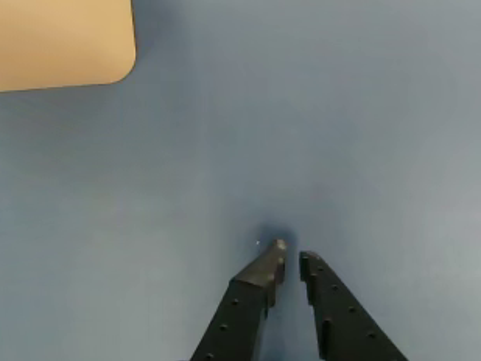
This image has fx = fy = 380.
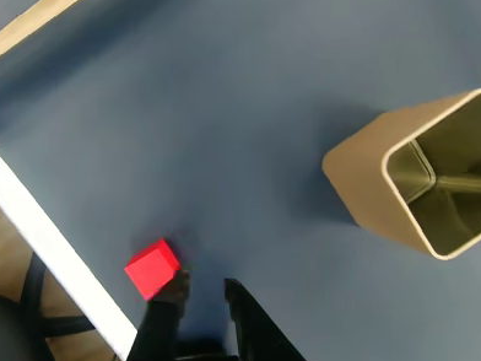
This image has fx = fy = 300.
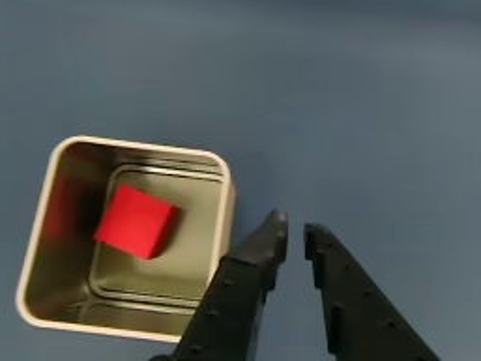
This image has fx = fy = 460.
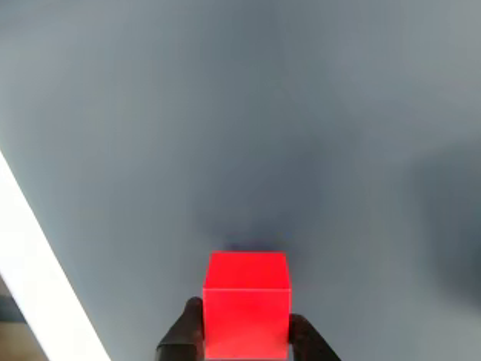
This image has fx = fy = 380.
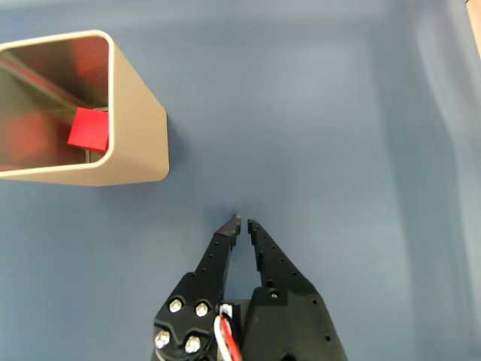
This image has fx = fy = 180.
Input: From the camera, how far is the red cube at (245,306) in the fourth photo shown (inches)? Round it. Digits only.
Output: 5
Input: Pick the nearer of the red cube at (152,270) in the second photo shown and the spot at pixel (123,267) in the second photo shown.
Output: red cube at (152,270) in the second photo shown
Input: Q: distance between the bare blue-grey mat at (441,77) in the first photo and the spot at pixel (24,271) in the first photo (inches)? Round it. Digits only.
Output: 7
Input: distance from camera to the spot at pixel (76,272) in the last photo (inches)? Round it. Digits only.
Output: 6
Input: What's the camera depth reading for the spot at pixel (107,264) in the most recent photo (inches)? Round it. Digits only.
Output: 6
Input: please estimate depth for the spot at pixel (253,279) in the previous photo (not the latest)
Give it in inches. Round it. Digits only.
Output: 6
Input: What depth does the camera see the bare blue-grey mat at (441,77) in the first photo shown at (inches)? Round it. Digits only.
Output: 6
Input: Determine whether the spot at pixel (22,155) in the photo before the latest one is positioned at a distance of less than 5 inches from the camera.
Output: No
